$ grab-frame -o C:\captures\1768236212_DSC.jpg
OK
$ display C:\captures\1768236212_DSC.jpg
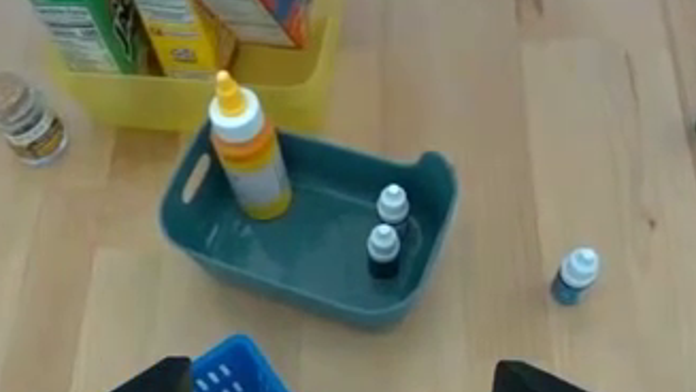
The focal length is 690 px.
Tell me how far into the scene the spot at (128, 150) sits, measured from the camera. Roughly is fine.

about 479 millimetres

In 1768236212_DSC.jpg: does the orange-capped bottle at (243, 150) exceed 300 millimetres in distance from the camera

yes

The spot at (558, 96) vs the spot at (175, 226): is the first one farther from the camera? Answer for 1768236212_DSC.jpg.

yes

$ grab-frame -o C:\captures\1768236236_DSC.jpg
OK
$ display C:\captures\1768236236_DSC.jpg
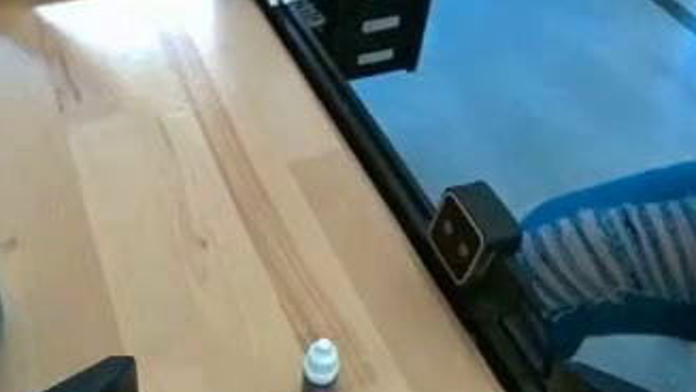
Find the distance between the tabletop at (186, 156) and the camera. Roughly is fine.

about 485 millimetres

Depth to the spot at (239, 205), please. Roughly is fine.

about 457 millimetres

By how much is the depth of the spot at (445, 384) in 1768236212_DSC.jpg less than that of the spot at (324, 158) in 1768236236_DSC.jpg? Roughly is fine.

113 millimetres

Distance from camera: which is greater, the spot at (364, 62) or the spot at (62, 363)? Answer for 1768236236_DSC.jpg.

the spot at (364, 62)

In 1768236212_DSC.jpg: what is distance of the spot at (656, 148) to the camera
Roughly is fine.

about 454 millimetres

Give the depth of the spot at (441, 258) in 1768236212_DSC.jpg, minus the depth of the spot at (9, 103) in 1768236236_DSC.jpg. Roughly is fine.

-84 millimetres

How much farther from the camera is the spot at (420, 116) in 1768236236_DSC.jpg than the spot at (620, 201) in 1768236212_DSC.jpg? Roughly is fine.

1396 millimetres

